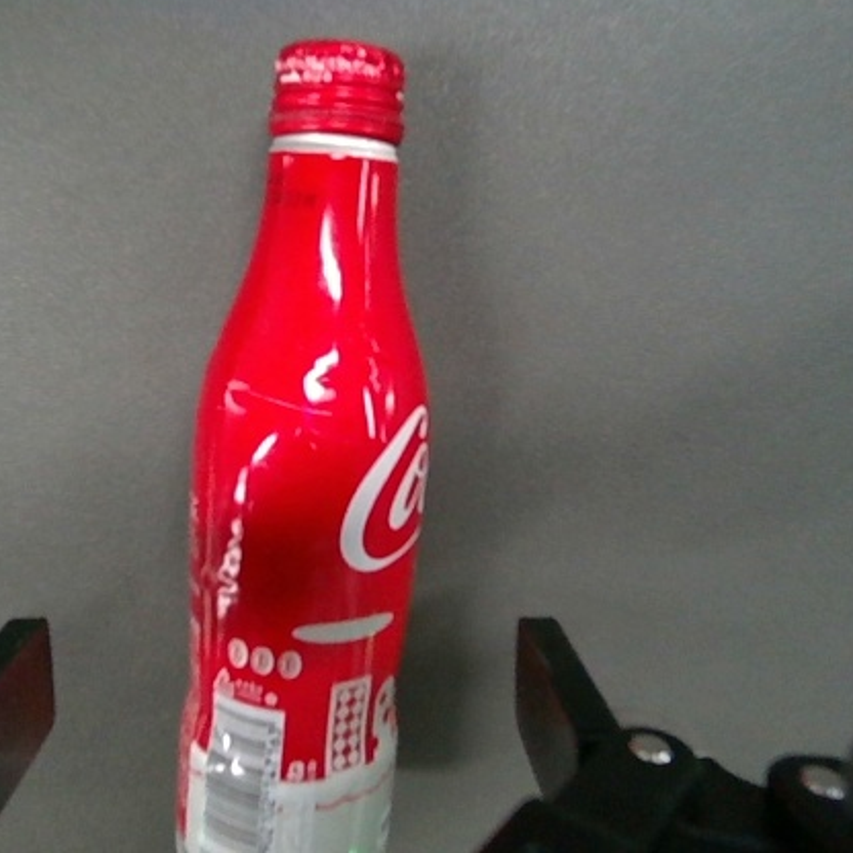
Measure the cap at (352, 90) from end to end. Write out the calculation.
Physical span ≈ 2.6 cm
Endpoints: (275, 85), (402, 94)
Apparent span = sqrt((402 - 275)^2 + (94 - 85)^2) = 127 px
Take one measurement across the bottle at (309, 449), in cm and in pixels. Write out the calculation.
Physical span ≈ 4.8 cm
Endpoints: (195, 441), (426, 458)
Apparent span = sqrt((426 - 195)^2 + (458 - 441)^2) = 232 px
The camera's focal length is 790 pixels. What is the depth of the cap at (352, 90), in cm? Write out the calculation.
Depth = focal length * physical span / apparent span = 790 * 2.6 / 127 = 16.2 cm
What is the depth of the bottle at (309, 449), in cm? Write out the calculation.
Depth = focal length * physical span / apparent span = 790 * 4.8 / 232 = 16.3 cm
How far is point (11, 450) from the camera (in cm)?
21.1
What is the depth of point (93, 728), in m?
0.22
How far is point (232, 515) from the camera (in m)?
0.16
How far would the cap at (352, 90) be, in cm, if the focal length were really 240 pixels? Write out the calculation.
Depth = focal length * physical span / apparent span = 240 * 2.6 / 127 = 4.9 cm
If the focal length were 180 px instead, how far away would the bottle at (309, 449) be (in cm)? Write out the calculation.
Depth = focal length * physical span / apparent span = 180 * 4.8 / 232 = 3.7 cm
